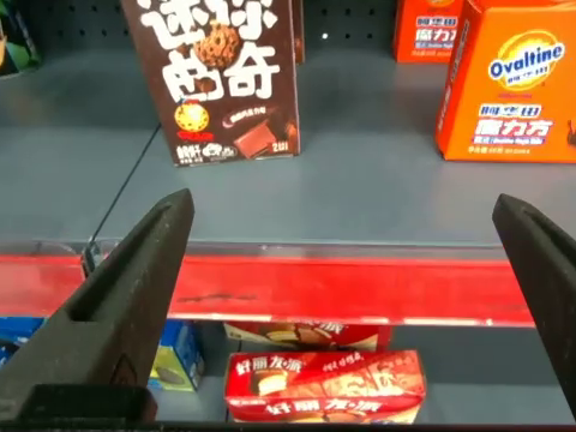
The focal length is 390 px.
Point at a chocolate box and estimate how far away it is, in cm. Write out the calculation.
Pixel: (225, 78)
Endpoints: (148, 83), (295, 77)
Size in pixels = √((295 − 148)² + (83 − 77)²) = 147 px
Physical size ≈ 8.9 cm
Depth = focal length × physical size / size in pixels = 390 × 8.9 / 147 = 23.6 cm
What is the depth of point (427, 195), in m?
0.26
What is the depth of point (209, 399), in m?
0.59
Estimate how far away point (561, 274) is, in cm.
8.9
